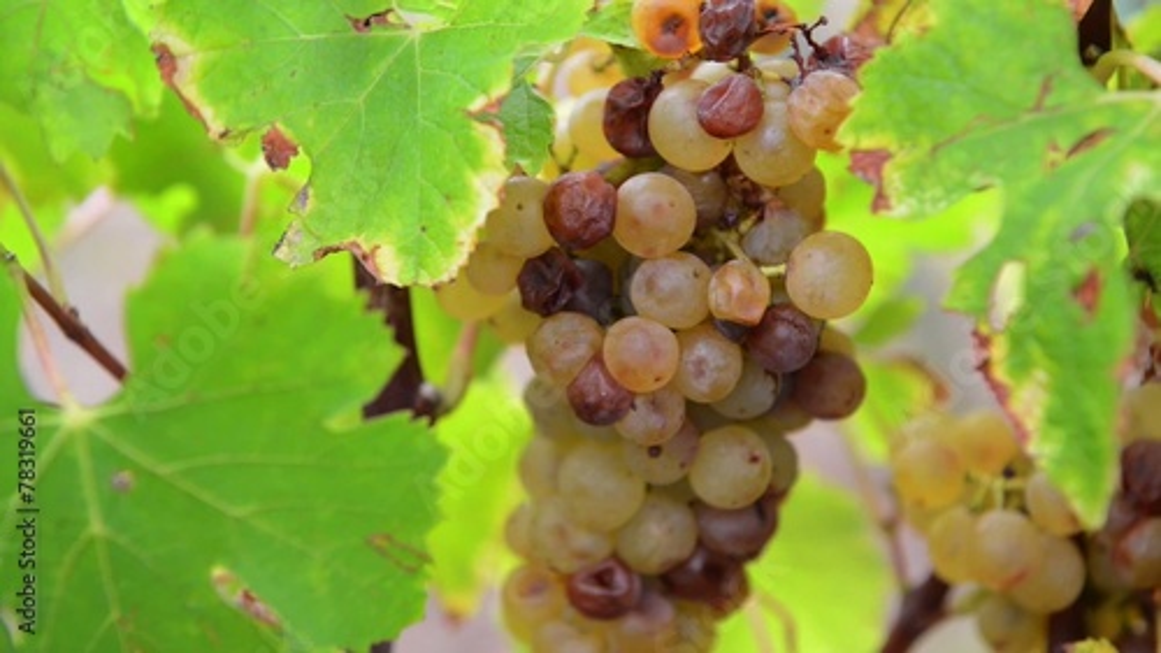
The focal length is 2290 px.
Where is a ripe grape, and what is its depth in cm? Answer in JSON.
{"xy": [683, 128], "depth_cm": 38.9}
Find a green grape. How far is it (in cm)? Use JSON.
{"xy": [830, 275], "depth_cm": 38.8}
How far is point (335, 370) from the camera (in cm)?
41.0
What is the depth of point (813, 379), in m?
0.42
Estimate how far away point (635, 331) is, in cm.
39.8
